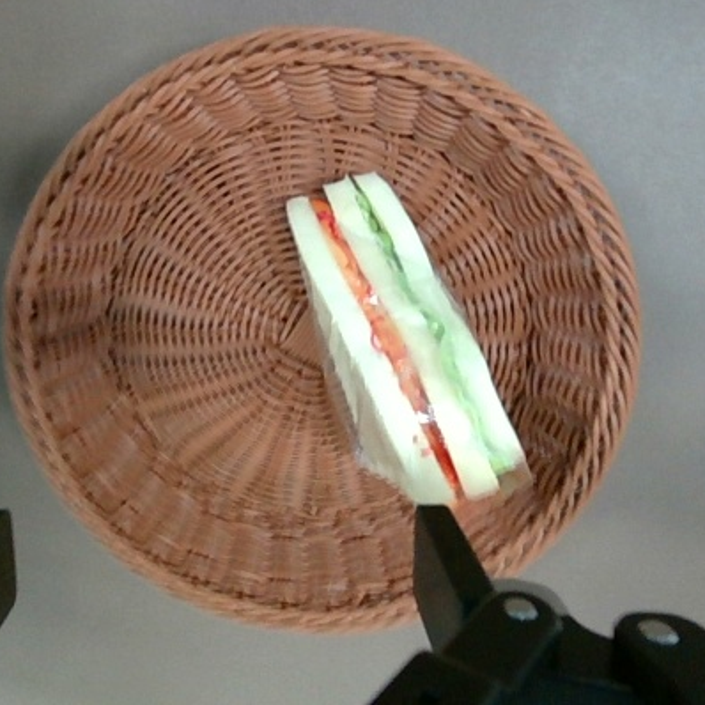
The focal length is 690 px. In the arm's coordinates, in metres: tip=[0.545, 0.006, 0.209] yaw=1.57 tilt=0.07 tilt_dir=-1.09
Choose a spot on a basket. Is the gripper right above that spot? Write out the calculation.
Basket: at (176, 388)
Spot straight below the gripper: (299, 320)
Gap right in the image: about -0.066 m
Gap up in the image: about -0.040 m
Image right, in the arm's axes = (cos(yaw), sin(yaw)) = (cos(1.57), sin(1.57)) = (0.001, 1.000)
Image up, in the arm's axes = (-sin(yaw), cos(yaw)) = (-1.000, 0.001)
Move = gap right * image right + gap up * image up = -0.066 * (0.001, 1.000) + (-0.040) * (-1.000, 0.001) = (0.040, -0.066) m
New position = tip + move = (0.545, 0.006) + (0.040, -0.066) = (0.585, -0.060) m
Distance to move = sqrt(0.040^2 + (-0.066)^2) = 0.077 m
Lined up (within 0.02 m)? 0.077 >= 0.02, so no
